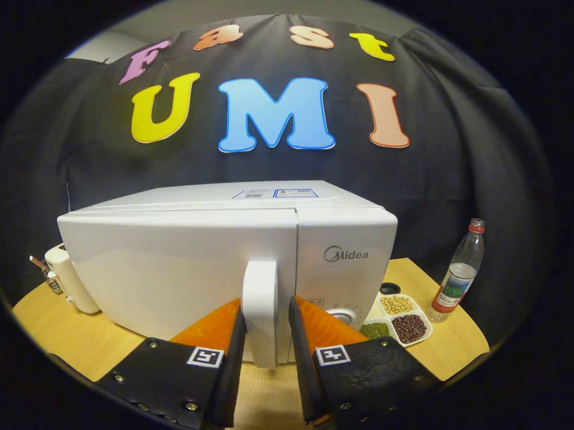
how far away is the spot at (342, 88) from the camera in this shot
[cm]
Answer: approx. 49.5 cm
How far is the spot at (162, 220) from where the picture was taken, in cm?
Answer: approx. 11.6 cm
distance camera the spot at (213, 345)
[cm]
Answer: approx. 7.0 cm
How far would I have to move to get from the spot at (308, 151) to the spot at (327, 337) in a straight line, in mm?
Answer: approx. 565 mm
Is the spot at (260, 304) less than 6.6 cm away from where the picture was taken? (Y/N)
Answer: N
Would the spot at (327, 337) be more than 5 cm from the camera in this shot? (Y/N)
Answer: Y
